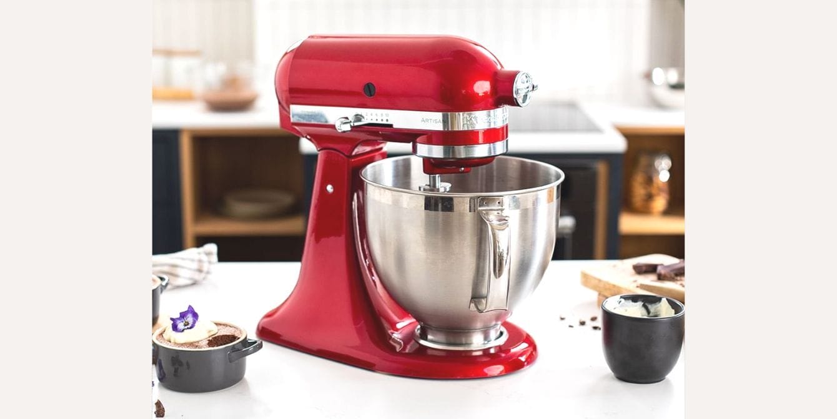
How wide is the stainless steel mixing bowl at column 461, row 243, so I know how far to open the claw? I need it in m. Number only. 0.21
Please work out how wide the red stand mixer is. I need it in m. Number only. 0.27
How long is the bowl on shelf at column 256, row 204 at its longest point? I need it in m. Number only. 0.18
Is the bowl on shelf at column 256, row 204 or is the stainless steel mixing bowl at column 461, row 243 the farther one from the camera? bowl on shelf
